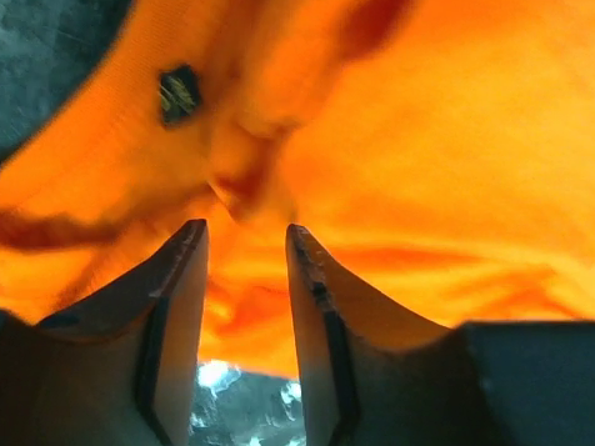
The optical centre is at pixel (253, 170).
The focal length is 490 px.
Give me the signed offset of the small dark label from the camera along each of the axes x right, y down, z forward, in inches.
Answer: [-0.8, -0.8, 5.1]
